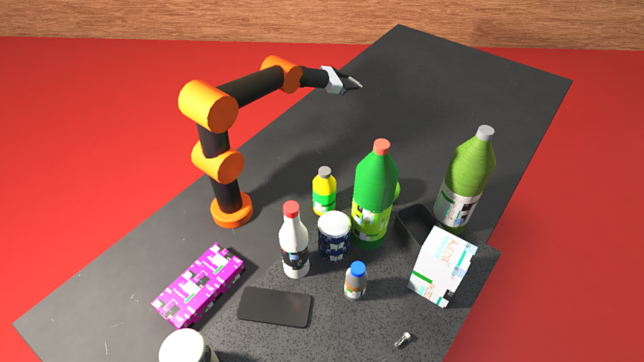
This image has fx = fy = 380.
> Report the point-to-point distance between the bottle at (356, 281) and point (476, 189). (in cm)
32.5 centimeters
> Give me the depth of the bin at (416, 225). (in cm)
97.2 centimeters
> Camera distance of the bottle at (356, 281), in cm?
78.0 centimeters
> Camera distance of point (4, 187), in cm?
207.5 centimeters
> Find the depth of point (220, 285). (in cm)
82.5 centimeters
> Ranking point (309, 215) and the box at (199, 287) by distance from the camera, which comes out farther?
point (309, 215)
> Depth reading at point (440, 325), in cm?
80.6 centimeters
